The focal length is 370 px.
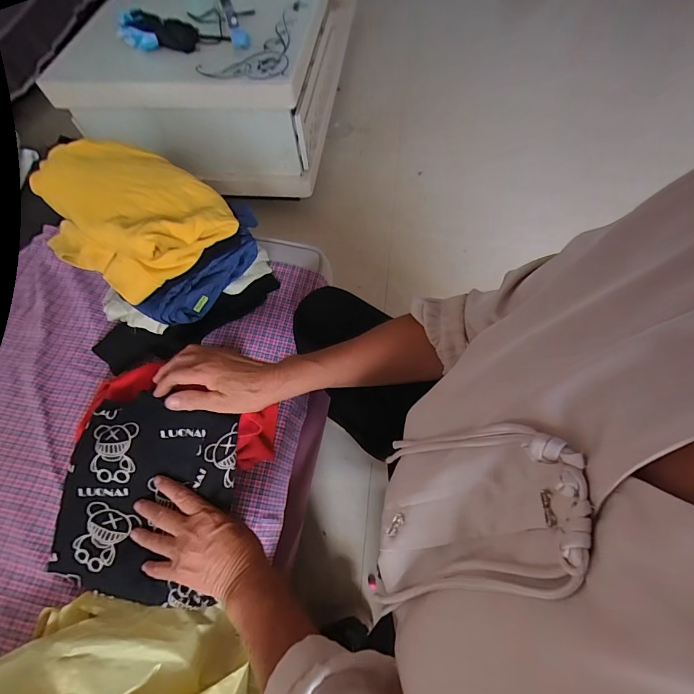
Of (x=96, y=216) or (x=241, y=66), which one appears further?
(x=241, y=66)

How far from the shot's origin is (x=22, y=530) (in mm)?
469

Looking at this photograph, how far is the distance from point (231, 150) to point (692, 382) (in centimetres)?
124.9

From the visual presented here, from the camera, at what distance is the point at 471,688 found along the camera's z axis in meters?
0.181

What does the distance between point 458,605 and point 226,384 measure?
29.2 centimetres

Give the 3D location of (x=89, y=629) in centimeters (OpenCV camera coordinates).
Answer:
(-27.9, 30.6, 39.9)

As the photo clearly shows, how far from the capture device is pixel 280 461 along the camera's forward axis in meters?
0.555

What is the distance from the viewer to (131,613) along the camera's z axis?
16.43 inches

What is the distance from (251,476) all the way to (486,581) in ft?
1.263

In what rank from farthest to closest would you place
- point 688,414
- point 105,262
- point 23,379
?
point 23,379, point 105,262, point 688,414

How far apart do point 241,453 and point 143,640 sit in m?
0.215

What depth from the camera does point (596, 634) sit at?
135 millimetres

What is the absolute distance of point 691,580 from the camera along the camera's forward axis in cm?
11.6

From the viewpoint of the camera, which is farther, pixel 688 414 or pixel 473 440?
pixel 473 440

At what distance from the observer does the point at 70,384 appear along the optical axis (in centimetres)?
56.2

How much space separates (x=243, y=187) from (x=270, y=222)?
148mm

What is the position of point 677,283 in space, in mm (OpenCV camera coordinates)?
(157, -30, 174)

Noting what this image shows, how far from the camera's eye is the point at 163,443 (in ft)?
1.443

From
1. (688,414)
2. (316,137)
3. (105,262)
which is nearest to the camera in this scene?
(688,414)

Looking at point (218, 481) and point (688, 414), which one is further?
point (218, 481)

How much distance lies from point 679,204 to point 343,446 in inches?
31.39

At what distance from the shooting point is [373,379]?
422mm

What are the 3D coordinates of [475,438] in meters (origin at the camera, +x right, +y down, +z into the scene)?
(0.080, 0.058, 0.230)
